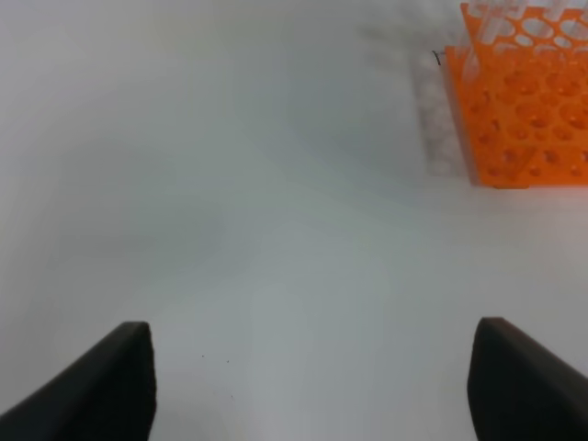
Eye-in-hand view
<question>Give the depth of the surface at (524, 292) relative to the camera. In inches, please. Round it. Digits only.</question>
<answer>16</answer>
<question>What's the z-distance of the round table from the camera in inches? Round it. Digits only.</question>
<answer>can't see any round table</answer>
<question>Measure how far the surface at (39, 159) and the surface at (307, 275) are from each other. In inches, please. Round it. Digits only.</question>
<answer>9</answer>
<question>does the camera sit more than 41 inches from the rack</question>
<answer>no</answer>
